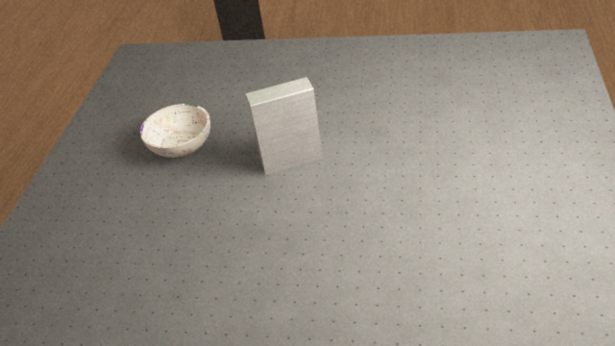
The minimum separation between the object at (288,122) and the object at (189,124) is 9.4 centimetres.
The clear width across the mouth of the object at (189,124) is 10.8 centimetres.
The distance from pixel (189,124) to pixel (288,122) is 23.2 centimetres.
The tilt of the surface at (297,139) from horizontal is 90°.
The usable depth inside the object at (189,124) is 3.7 centimetres.
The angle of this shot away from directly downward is 48°.
